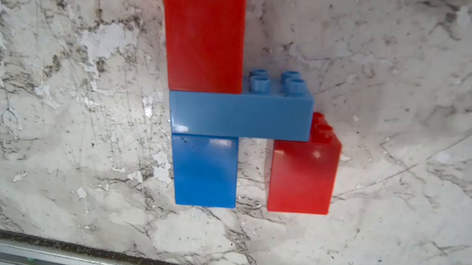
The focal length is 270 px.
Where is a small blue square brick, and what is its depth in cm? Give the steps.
Location: (203, 155)
Endpoints: (173, 169), (236, 172)
Size in the image = sqrt((236 - 173)**2 + (172 - 169)**2) = 63 px
Actual size ~ 2.9 cm
Distance from the camera = focal length * actual size / size in the image = 270 * 2.9 / 63 = 12.4 cm
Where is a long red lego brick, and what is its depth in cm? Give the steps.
Location: (304, 162)
Endpoints: (271, 159), (337, 166)
Size in the image = sqrt((337 - 271)**2 + (166 - 159)**2) = 66 px
Actual size ~ 3.1 cm
Distance from the camera = focal length * actual size / size in the image = 270 * 3.1 / 66 = 12.7 cm
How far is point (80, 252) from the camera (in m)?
0.204
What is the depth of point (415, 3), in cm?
12.7
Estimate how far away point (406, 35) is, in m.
0.133
